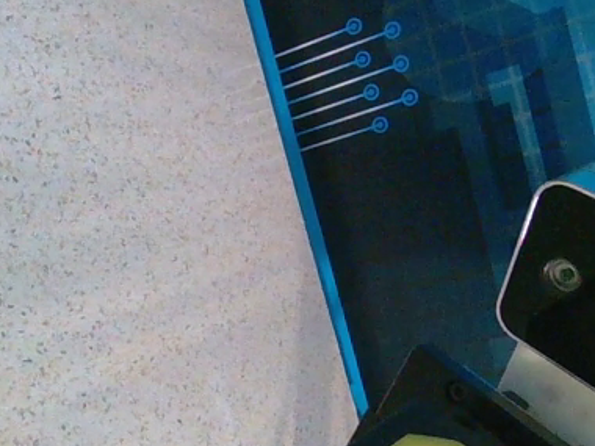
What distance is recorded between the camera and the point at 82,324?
32.5 cm

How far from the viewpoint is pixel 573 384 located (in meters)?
0.151

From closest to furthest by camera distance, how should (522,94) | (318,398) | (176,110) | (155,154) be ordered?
(155,154), (176,110), (318,398), (522,94)

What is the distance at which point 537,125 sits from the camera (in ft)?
2.022

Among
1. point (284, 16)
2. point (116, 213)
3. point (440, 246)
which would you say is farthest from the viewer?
point (284, 16)

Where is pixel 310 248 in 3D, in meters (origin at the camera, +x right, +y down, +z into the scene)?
(0.015, 0.028, 0.673)

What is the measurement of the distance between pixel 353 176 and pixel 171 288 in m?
0.336

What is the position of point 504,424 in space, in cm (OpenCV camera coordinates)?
(5.0, 4.9, 14.3)

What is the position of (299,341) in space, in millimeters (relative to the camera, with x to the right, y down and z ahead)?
(2, 111, 563)

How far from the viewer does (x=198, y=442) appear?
38.6cm

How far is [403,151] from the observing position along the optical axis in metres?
0.669

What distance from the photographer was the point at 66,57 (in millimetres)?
373

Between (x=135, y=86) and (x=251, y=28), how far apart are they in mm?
275

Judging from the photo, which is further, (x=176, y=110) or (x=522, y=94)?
(x=522, y=94)

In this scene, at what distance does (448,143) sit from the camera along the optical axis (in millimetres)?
651

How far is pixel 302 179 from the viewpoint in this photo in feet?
2.292

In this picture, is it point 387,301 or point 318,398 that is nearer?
point 318,398

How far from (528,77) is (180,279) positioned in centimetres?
41.4

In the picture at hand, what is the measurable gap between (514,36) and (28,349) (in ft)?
1.769

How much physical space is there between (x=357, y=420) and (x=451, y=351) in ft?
0.424

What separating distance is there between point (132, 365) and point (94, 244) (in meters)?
0.073

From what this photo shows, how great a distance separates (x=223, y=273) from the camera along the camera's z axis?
1.540 ft

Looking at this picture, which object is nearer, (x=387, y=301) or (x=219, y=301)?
(x=219, y=301)
